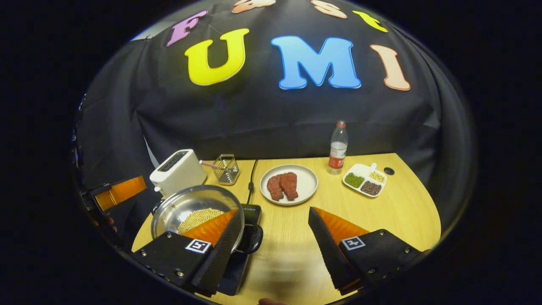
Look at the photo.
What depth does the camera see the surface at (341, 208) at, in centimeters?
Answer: 35.4 centimeters
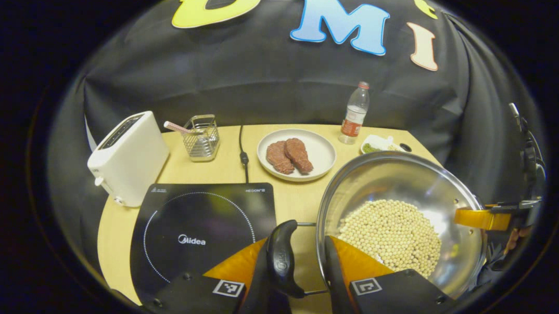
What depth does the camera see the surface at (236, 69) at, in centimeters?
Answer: 46.6 centimeters
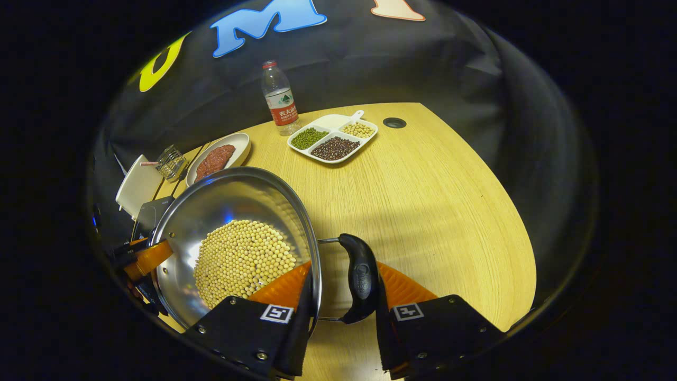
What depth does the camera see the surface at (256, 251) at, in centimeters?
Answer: 18.8 centimeters
